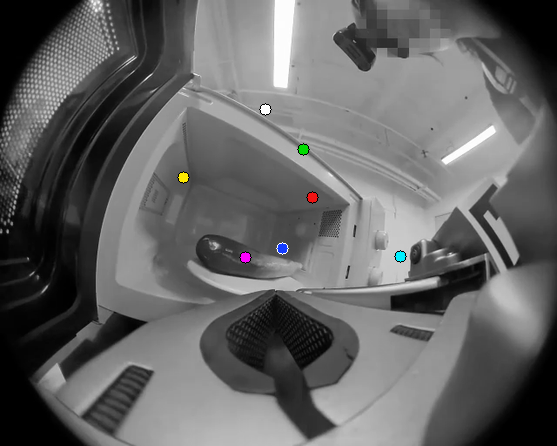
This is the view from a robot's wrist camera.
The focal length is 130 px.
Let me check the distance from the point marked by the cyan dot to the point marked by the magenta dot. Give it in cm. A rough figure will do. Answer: 340 cm.
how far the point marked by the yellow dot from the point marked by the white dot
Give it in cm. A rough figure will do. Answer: 272 cm.
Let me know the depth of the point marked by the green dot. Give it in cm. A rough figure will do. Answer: 16 cm.
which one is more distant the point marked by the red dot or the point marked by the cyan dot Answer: The point marked by the cyan dot.
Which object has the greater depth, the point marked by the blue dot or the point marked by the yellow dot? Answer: The point marked by the blue dot.
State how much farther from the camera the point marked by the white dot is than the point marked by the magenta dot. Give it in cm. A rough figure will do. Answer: 186 cm.
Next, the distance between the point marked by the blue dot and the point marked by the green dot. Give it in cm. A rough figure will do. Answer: 25 cm.
